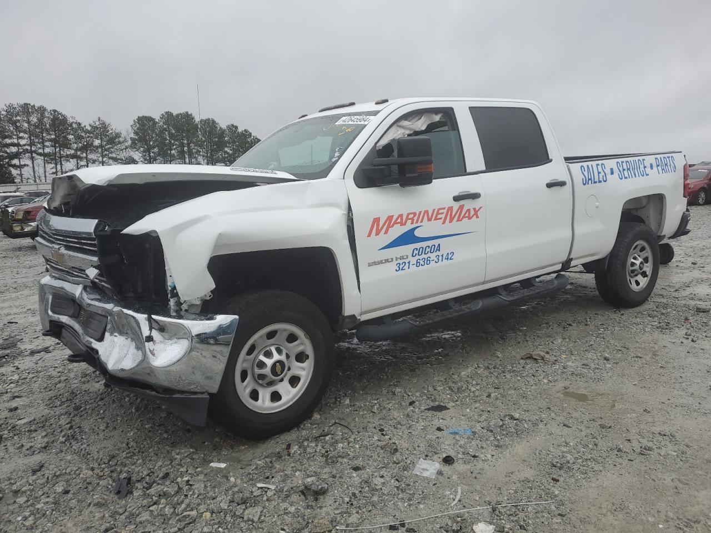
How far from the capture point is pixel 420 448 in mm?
2975

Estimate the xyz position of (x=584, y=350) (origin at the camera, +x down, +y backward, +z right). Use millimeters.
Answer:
(700, -4453, 1918)

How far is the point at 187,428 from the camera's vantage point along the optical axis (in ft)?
11.0

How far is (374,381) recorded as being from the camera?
13.0 feet

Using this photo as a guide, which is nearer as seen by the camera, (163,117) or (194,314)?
(194,314)

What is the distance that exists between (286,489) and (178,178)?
1.72 metres

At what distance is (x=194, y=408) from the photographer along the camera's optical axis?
273 cm

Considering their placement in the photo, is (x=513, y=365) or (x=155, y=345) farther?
(x=513, y=365)

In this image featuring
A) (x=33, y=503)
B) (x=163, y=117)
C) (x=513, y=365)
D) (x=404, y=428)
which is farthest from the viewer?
(x=163, y=117)

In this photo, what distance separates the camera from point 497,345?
4.66 metres

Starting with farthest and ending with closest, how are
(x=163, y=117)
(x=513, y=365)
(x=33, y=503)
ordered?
(x=163, y=117)
(x=513, y=365)
(x=33, y=503)

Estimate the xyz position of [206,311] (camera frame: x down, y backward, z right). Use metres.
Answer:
(0.24, -2.87, -0.80)

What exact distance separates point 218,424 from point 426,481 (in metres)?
1.17

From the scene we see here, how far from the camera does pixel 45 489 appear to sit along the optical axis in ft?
8.95

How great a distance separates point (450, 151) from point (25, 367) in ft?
12.9

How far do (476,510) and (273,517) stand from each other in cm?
93

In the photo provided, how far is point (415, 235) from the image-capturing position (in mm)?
3572

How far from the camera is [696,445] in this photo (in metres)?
2.89

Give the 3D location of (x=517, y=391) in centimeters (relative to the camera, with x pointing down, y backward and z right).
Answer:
(86, -369, 112)

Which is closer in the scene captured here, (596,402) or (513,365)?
(596,402)

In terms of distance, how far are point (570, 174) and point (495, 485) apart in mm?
3060

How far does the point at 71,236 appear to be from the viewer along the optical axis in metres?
3.18

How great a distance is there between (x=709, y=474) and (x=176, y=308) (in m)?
2.79
